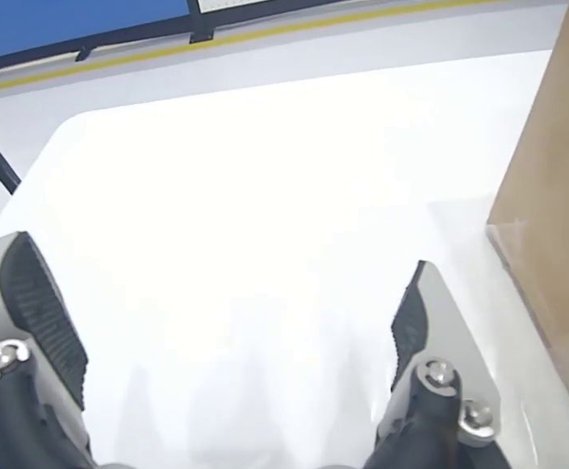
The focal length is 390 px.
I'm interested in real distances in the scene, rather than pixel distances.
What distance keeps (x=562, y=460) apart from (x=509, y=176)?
0.438ft

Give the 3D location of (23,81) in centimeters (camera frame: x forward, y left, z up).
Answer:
(202.4, 150.4, 89.6)

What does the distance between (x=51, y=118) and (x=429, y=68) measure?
184.3 cm

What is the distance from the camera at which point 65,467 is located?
5.8 centimetres

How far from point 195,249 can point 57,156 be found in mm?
212

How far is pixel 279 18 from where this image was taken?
2129 millimetres

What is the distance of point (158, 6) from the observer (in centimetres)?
199.2

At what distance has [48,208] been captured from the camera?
1.007 feet

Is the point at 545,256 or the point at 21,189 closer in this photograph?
the point at 545,256

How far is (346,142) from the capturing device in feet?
1.062

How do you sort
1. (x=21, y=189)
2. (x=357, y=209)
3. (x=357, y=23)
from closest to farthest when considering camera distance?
1. (x=357, y=209)
2. (x=21, y=189)
3. (x=357, y=23)

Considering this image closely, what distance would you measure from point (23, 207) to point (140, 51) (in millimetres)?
2113

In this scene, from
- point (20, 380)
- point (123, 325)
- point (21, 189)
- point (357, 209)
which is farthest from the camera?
point (21, 189)

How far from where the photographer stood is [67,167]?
34.4 centimetres

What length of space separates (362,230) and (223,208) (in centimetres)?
9.9

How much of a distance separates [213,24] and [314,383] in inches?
90.91

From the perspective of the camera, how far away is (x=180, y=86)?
68.74 inches

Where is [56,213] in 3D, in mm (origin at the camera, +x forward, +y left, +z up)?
(301, 192, 19)

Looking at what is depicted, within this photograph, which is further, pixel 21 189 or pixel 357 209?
pixel 21 189

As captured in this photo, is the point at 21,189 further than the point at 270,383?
Yes

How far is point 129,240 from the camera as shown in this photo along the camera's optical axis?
0.273 meters

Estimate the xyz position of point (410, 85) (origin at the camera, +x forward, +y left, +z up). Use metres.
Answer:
(0.371, -0.113, 0.136)

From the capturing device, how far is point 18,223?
29.6 cm
